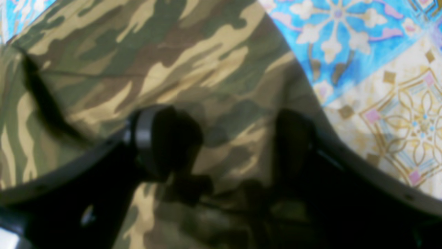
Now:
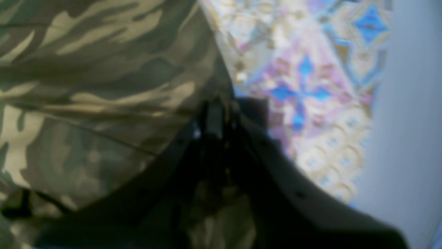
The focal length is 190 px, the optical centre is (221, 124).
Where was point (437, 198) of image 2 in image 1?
out of view
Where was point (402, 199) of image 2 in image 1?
out of view
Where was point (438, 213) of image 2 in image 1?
out of view
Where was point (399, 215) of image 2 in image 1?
out of view
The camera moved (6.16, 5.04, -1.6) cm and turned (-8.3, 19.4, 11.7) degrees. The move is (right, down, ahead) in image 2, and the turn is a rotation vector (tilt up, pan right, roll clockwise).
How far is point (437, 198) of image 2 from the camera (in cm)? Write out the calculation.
Match in image 1: out of view, so can't triangulate
Depth by eye ≈ 24.2 cm
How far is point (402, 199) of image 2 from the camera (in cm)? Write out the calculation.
Match in image 1: out of view, so can't triangulate
Depth by eye ≈ 22.6 cm
